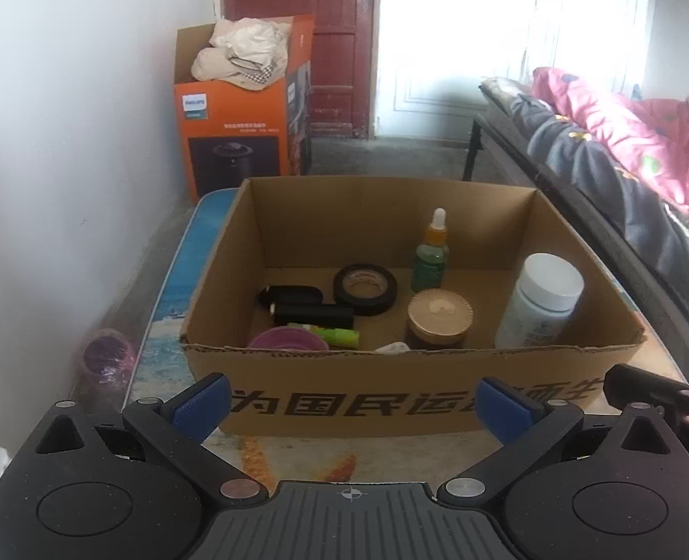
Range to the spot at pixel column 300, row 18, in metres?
1.069 m.
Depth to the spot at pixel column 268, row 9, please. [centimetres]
151.9 cm.
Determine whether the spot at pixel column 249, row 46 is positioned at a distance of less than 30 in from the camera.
No.
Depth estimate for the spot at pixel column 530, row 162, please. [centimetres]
87.0 cm.
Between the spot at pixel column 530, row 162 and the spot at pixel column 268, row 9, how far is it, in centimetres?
149.6 cm.
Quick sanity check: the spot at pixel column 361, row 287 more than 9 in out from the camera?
Yes.
